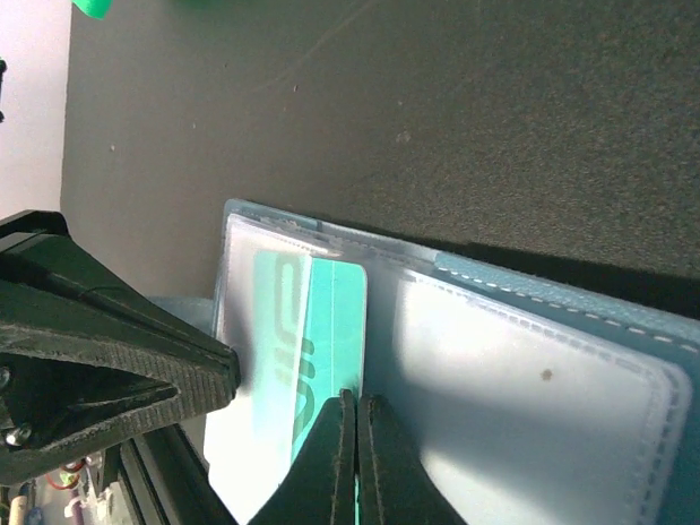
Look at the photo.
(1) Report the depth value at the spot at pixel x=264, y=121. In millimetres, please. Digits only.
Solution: 153
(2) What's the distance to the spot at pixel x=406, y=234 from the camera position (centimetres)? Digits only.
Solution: 10.3
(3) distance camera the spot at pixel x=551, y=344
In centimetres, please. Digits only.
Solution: 7.3
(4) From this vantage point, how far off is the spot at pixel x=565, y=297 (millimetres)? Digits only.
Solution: 74
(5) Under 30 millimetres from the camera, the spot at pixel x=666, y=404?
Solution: no
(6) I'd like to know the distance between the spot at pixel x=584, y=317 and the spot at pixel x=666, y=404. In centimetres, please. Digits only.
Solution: 1.6
